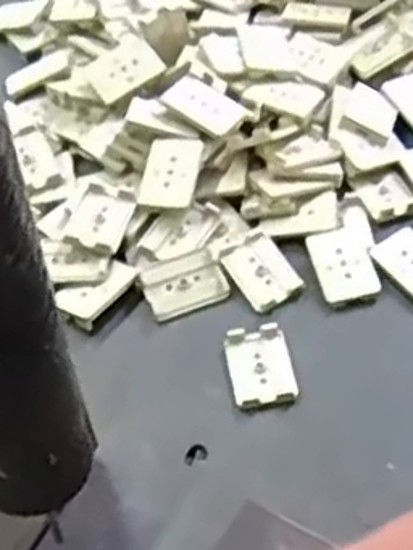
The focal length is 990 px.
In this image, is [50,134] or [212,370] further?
[50,134]

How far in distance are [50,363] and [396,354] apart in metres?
0.233

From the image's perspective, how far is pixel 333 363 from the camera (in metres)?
0.437

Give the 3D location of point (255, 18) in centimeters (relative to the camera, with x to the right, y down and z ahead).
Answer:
(2.9, -14.9, 57.7)

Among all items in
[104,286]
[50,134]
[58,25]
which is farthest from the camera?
[58,25]

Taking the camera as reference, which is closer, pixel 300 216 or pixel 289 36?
pixel 300 216

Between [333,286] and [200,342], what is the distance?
0.221 ft

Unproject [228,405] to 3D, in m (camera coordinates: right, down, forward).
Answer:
(0.010, 0.057, 0.430)

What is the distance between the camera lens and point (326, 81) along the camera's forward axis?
0.530 m

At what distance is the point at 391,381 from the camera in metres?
0.433

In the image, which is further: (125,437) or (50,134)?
(50,134)

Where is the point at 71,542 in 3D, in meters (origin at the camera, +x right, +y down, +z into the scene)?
(-0.053, 0.106, 0.395)

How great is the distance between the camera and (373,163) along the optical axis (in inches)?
19.81

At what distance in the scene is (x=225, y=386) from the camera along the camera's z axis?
435 mm

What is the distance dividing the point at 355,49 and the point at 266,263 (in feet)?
0.486

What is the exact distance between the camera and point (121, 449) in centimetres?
42.2

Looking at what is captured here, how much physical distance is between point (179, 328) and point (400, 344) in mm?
101

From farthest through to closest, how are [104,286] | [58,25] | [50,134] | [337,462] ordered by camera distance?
[58,25]
[50,134]
[104,286]
[337,462]

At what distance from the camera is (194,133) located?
49.1 centimetres

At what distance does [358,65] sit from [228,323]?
0.581 feet

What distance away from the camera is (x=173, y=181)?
48.5 centimetres

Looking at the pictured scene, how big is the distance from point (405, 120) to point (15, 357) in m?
0.338

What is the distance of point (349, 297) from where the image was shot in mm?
457
